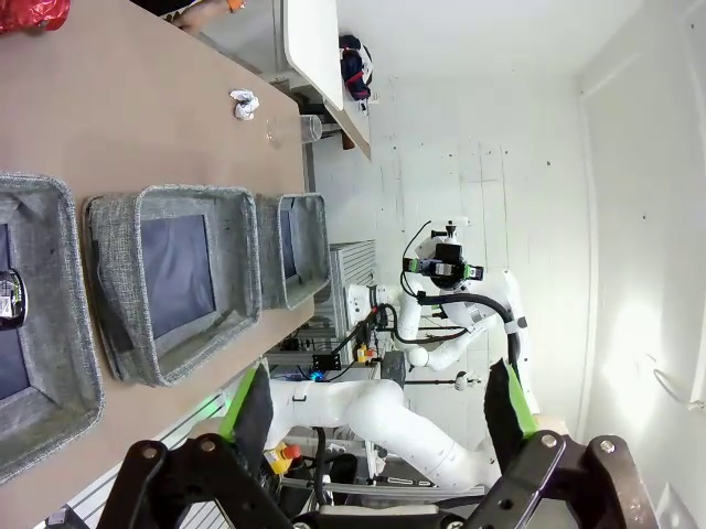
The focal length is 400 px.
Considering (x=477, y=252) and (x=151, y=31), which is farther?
(x=477, y=252)

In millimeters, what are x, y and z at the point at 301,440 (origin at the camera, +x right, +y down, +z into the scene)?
(-325, 1003, 2212)

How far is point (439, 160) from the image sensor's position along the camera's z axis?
3458mm

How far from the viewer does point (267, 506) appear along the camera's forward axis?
0.08 metres

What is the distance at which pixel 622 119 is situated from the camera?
2.31 meters

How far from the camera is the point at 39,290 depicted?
0.980 feet

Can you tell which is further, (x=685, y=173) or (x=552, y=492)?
(x=685, y=173)

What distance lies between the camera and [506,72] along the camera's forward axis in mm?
3105

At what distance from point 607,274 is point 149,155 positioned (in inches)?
134.16

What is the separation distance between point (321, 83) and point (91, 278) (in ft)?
3.70

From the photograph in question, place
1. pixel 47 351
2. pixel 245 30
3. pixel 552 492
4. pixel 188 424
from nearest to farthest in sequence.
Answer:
pixel 552 492 → pixel 47 351 → pixel 188 424 → pixel 245 30

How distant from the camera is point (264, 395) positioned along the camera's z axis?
0.13m

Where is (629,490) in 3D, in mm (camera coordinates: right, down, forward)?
(63, 51, 67)

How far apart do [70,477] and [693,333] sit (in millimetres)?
2562

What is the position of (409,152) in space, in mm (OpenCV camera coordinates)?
(481, -1069, 3512)

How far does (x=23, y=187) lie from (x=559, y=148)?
372.4 centimetres

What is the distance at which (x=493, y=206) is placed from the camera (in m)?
3.40

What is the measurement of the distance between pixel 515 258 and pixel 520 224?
309 mm

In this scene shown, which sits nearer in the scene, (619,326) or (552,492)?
(552,492)

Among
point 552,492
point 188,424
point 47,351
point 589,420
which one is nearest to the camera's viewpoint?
point 552,492

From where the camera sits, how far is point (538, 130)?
318.1 cm

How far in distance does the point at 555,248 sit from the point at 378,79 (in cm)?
223.4

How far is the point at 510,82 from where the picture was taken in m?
3.17
